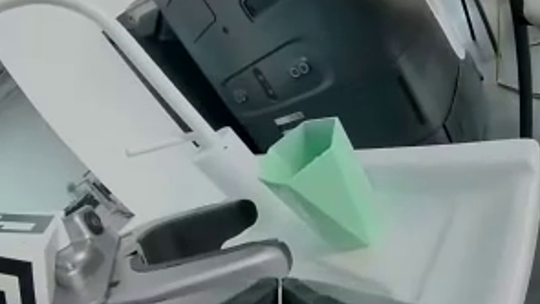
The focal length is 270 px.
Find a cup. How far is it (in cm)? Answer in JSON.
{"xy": [323, 182], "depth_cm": 16.8}
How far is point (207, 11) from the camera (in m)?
0.582
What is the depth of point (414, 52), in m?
0.525
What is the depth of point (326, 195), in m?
0.171
